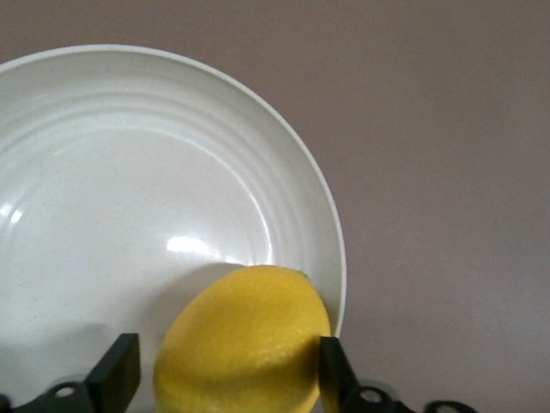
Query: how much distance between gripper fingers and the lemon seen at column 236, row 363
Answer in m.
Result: About 0.027 metres.
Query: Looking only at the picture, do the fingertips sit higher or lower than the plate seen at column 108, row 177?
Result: Lower.
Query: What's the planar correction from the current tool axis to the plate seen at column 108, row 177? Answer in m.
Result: 0.055 metres left, 0.079 metres up.
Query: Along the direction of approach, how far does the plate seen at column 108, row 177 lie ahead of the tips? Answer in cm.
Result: About 1.6 centimetres.
